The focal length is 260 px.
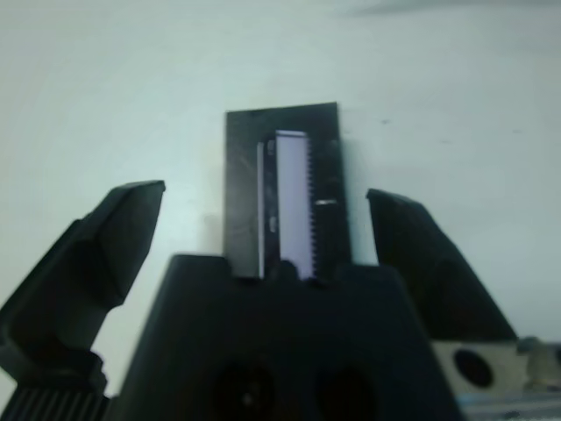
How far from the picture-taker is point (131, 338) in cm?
14.0

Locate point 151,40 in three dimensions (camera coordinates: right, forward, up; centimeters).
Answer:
(-8.4, 18.9, 12.6)

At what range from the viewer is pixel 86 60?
195 mm

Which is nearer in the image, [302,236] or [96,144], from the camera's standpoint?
[302,236]

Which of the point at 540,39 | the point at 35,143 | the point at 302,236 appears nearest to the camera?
the point at 302,236

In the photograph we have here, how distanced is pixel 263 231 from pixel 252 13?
160mm

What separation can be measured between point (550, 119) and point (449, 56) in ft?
0.21

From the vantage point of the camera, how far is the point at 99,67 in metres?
0.19

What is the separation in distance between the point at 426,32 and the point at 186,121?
0.16m

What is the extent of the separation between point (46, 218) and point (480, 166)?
257 millimetres

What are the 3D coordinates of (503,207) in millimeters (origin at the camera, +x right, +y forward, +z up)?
(119, 128, 2)

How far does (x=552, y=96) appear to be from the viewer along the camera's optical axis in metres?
0.14

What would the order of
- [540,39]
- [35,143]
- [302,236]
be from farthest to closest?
1. [35,143]
2. [540,39]
3. [302,236]

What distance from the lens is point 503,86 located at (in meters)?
0.14

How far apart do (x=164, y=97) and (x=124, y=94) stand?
0.03 meters

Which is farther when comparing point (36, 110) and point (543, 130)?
point (36, 110)

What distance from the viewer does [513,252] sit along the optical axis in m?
0.12

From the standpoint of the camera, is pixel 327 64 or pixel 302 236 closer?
pixel 302 236

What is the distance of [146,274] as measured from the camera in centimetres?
14.8

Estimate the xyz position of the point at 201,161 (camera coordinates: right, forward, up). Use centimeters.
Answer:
(-3.9, 15.9, 3.1)

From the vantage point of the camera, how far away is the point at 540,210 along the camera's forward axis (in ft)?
0.41

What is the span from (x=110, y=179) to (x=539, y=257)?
0.24 metres

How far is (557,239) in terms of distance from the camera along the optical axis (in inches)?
4.76
